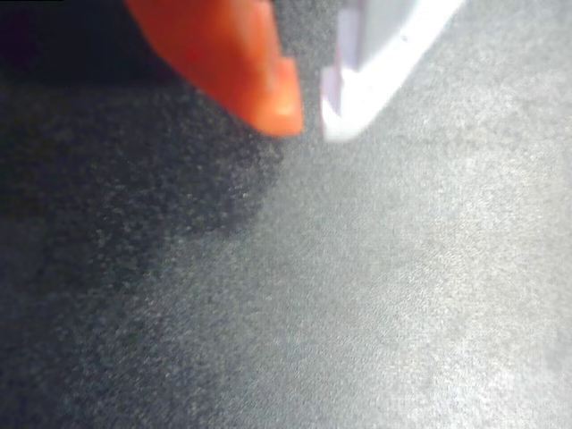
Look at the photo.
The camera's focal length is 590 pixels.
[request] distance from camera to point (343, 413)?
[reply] Around 10.3cm.
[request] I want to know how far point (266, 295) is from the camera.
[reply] About 10.1cm from the camera.
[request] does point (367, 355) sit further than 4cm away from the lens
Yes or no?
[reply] Yes
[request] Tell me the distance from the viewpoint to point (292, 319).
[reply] It's 10.2cm away.
